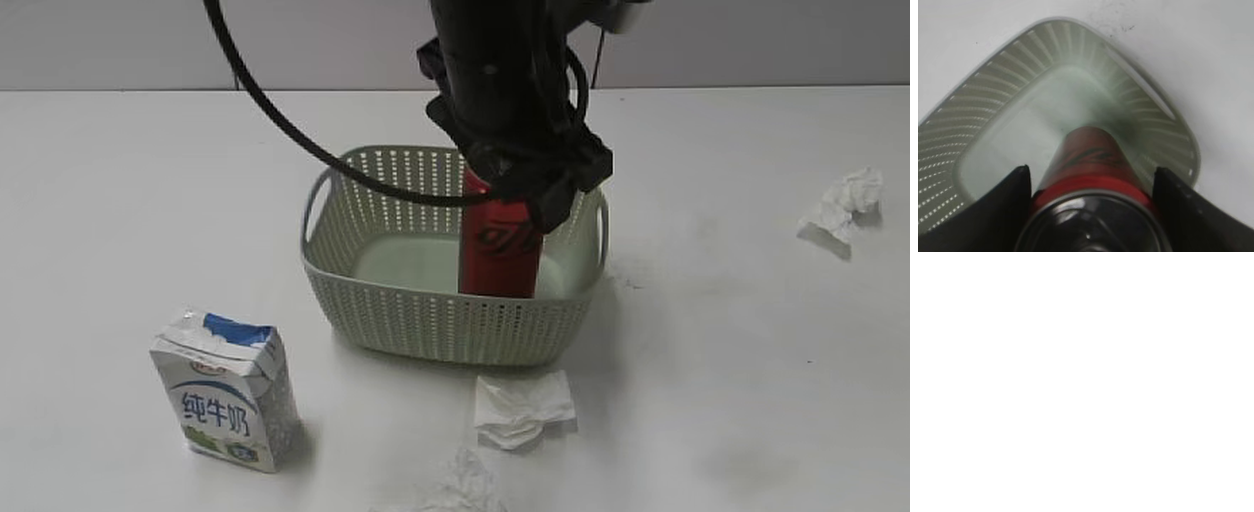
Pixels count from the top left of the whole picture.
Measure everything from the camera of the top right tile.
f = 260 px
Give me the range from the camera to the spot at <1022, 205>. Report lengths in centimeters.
10.3 cm.
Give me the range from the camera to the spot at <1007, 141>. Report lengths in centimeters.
24.2 cm.
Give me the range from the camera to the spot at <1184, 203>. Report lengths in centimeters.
8.7 cm.
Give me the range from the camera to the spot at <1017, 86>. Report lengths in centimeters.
23.3 cm.
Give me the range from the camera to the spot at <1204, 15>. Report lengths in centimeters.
22.8 cm.
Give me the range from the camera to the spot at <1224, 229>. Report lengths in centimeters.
7.1 cm.
